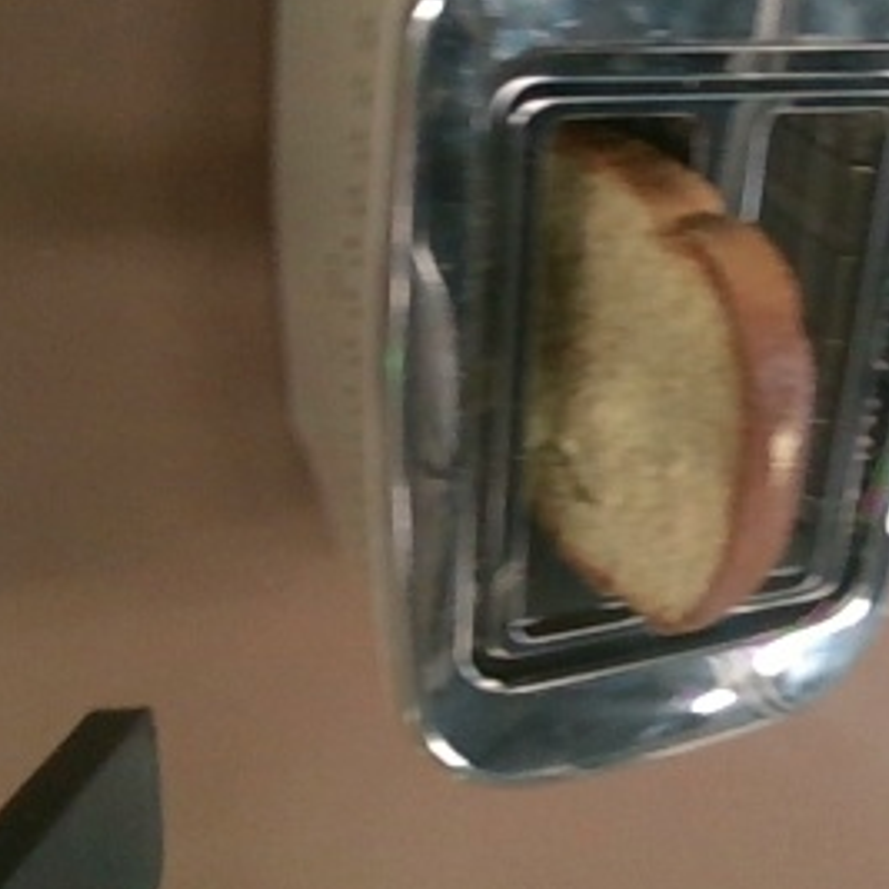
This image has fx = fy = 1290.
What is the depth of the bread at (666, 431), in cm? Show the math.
Physical size ≈ 10.7 cm
Edges: (651, 623), (687, 168)
Apparent size = √((687 − 651)² + (623 − 168)²) = 456 px
Distance = focal length × physical size / apparent size = 1290 × 10.7 / 456 = 30.3 cm
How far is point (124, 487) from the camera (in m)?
0.467
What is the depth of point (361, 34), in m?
0.287
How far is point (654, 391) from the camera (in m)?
0.286
